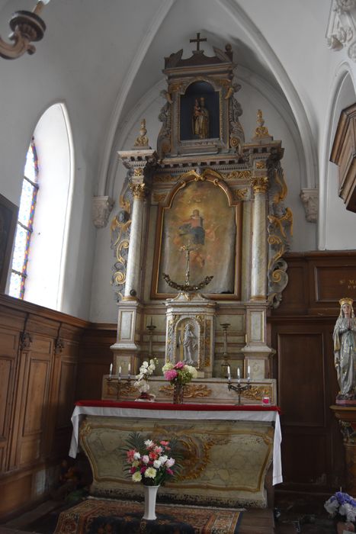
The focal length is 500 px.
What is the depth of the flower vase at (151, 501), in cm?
550.8
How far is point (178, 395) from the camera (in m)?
7.062
